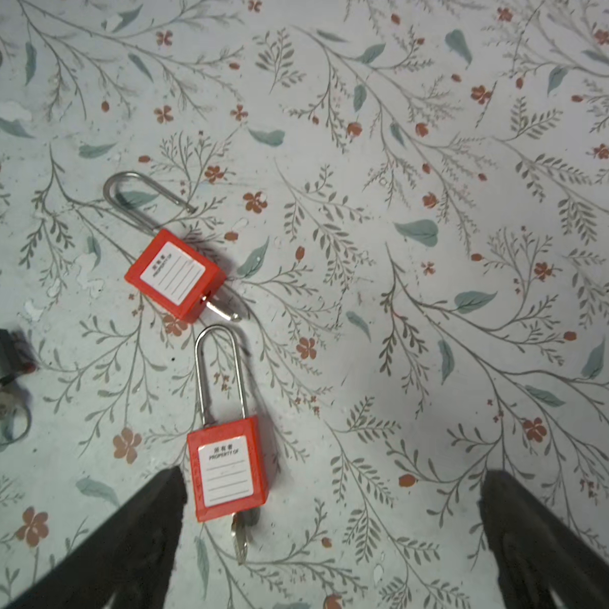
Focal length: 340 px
If the photo were flipped upside down, which of the red lock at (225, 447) or the red padlock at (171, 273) would end up nearer the top edge?
Answer:
the red lock
If a perception system reported the red padlock's side relative to the gripper in the camera view with left and right swapped by a bug, which side would it report, left or right?
Answer:
right
